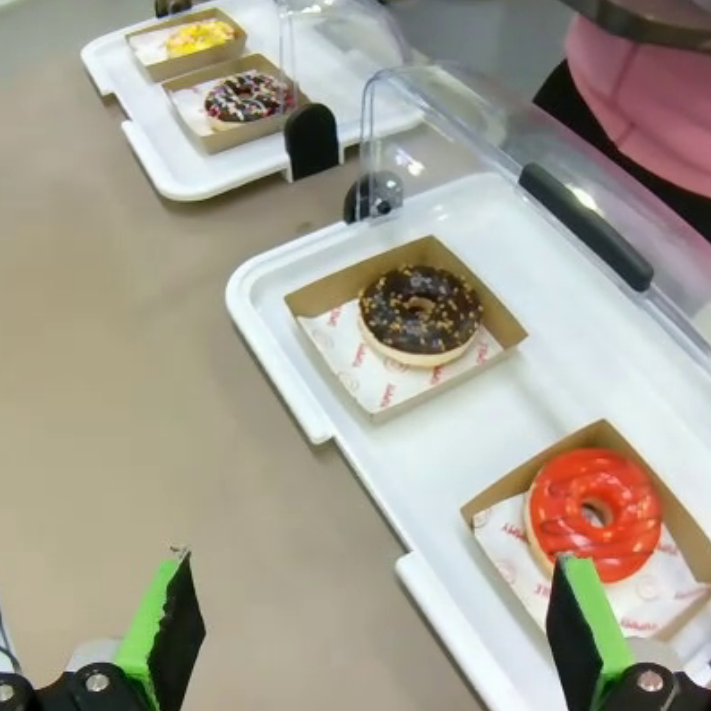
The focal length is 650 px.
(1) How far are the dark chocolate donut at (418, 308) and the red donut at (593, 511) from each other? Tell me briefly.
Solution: About 200 mm apart.
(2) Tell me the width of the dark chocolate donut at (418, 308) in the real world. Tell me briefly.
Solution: roughly 92 mm
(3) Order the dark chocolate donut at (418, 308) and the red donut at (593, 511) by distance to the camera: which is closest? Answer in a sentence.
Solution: The red donut is closer to the camera.
